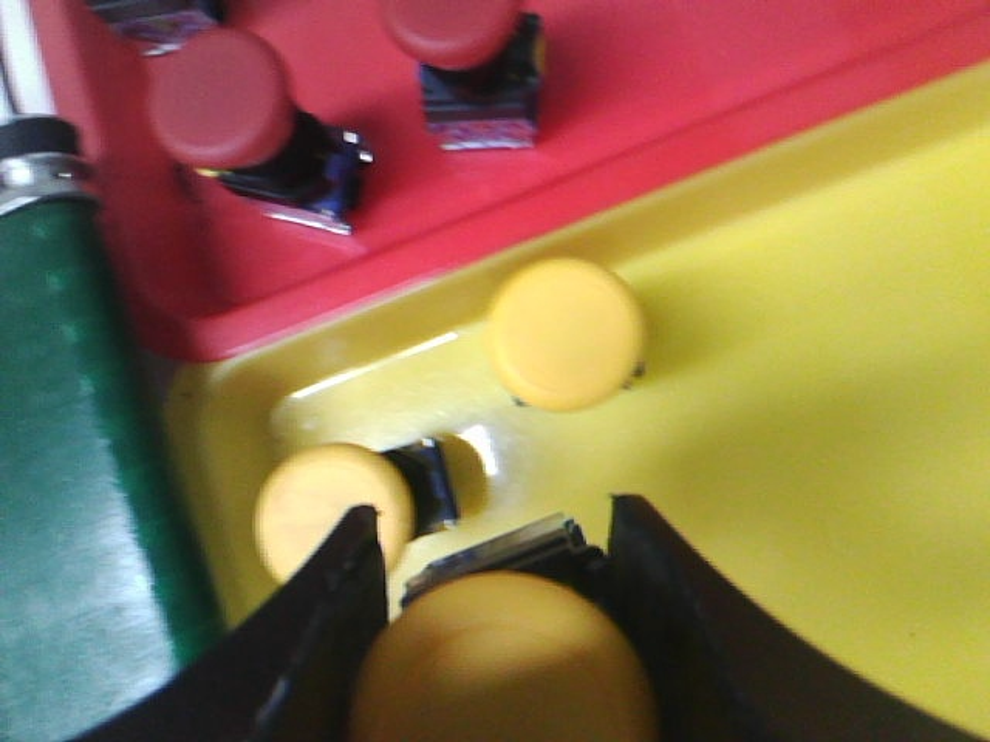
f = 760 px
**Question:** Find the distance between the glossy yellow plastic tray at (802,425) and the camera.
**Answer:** ~24.7cm

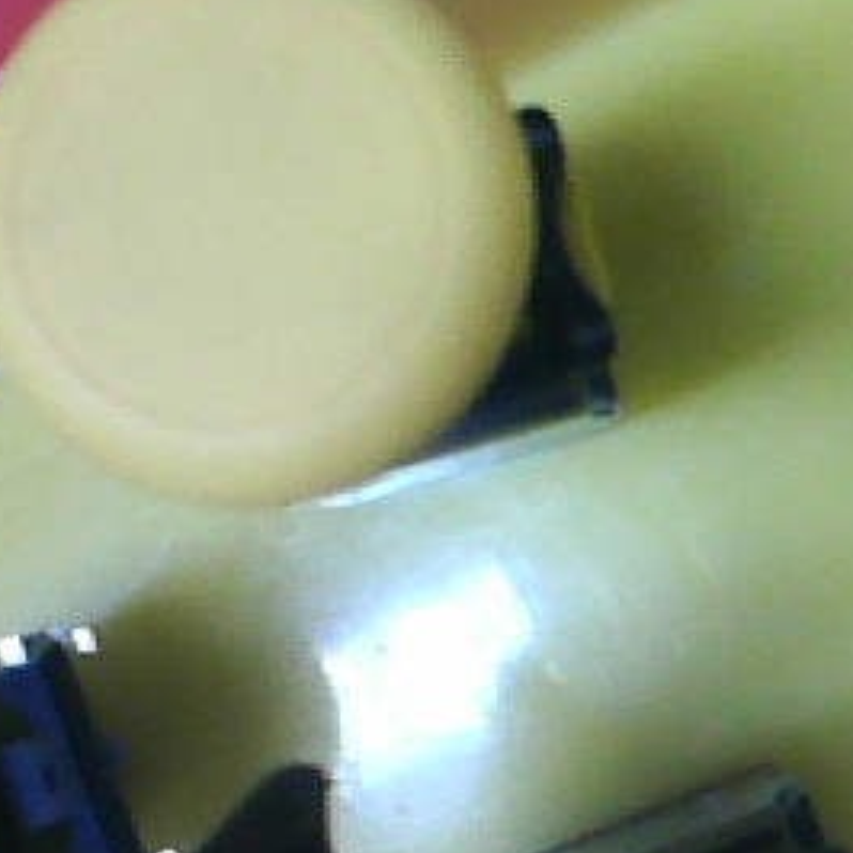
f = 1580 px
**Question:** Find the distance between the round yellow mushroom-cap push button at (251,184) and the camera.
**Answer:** ~10.5cm

